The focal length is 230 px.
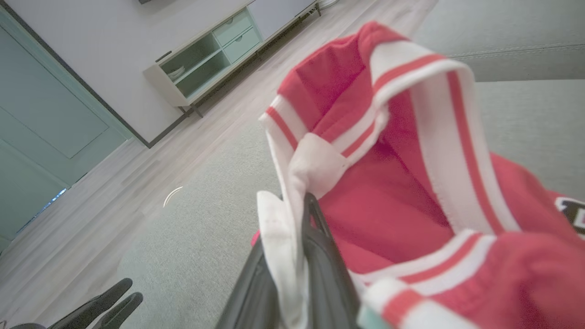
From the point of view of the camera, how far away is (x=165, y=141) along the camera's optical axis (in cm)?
195.6

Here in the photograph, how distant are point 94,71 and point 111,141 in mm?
939

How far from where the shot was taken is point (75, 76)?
5.087ft

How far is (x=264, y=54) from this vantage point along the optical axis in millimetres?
2477

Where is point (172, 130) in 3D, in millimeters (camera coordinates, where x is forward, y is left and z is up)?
(2086, 1125, 493)

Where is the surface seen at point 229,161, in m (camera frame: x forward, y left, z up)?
(0.384, 0.108, 0.036)

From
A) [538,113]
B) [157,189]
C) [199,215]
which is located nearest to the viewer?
[538,113]

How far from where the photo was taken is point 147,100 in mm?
1892

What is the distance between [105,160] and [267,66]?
1998 mm

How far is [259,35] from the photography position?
7.116 feet

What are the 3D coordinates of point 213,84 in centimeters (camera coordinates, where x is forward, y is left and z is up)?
(193.9, 69.0, 85.0)

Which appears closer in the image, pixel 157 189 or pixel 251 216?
pixel 251 216

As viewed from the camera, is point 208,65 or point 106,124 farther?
point 106,124

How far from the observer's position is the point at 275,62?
2.074m

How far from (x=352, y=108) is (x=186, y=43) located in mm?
2118

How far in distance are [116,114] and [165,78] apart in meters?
0.503

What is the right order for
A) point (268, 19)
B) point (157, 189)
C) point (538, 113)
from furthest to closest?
1. point (268, 19)
2. point (157, 189)
3. point (538, 113)

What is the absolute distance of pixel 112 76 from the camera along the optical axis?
1689 millimetres

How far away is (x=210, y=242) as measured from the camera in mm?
264

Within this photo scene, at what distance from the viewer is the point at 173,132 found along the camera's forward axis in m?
2.015

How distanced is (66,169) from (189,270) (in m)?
2.844

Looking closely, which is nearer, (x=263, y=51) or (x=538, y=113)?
(x=538, y=113)

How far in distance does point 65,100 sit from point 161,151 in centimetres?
116.0
